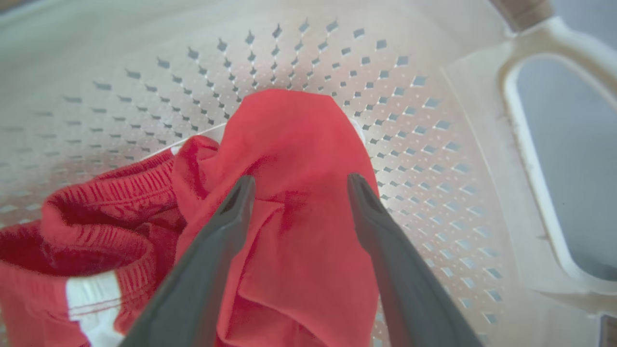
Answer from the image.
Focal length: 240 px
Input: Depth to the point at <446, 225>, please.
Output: ~170 millimeters.
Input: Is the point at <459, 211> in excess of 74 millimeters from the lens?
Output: Yes.
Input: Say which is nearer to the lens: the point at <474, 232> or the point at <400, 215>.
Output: The point at <474, 232>.
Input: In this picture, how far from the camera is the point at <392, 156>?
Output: ~185 millimeters.
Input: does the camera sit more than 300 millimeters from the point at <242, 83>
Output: No.
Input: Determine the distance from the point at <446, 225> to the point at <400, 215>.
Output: ~41 millimeters.
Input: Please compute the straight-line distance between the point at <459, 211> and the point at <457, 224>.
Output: ~11 millimeters.
